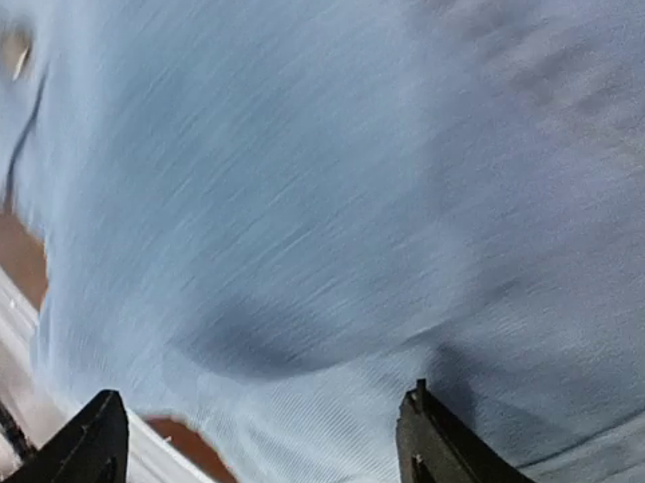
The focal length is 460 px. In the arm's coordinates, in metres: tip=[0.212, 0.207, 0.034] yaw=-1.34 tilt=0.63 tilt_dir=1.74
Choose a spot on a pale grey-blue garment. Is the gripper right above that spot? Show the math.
Pale grey-blue garment: pixel (333, 138)
Going straight down, the gripper lands at: (323, 352)
Gap right in the image: about -0.002 m
Gap up in the image: about 0.057 m
Image right, in the arm's axes = (cos(yaw), sin(yaw)) = (cos(-1.34), sin(-1.34)) = (0.229, -0.973)
Image up, in the arm's axes = (-sin(yaw), cos(yaw)) = (0.973, 0.229)
Move = gap right * image right + gap up * image up = -0.002 * (0.229, -0.973) + 0.057 * (0.973, 0.229) = (0.055, 0.015) m
Goal = tip + move = (0.212, 0.207) + (0.055, 0.015) = (0.267, 0.222) m
Length of the move = sqrt(0.055^2 + 0.015^2) = 0.057 m
Lined up (within 0.02 m)? 0.057 >= 0.02, so no
